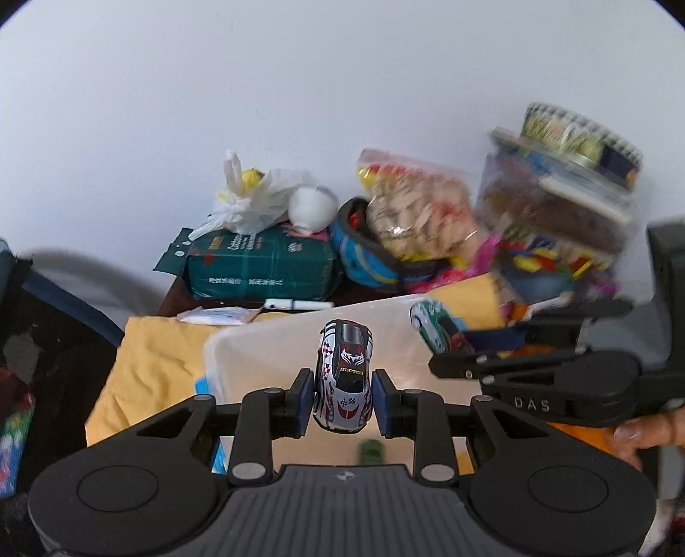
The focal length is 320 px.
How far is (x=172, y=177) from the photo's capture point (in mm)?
595

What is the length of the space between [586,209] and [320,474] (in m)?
0.651

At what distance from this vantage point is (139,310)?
81.1cm

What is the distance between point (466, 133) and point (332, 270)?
43.2cm

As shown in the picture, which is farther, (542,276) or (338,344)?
(542,276)

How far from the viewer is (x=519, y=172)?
48.0cm

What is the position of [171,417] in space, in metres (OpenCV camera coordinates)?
(-0.050, 0.033, 0.082)

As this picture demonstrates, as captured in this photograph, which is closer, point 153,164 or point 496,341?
point 496,341

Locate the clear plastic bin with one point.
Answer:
(274, 343)

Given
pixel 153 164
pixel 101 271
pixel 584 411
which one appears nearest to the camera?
pixel 584 411

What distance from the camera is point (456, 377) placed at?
0.195m

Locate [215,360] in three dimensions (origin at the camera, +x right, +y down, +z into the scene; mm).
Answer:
(-111, 46, 267)

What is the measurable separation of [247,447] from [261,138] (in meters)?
0.645

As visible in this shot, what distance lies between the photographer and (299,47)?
1.505 feet

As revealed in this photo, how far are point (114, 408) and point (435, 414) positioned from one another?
1.299 feet

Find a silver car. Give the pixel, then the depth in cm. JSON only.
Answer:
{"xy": [343, 377], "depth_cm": 13.4}

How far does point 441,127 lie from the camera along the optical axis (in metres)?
0.585

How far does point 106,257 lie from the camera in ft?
2.255

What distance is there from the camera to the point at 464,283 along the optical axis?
51.6 centimetres
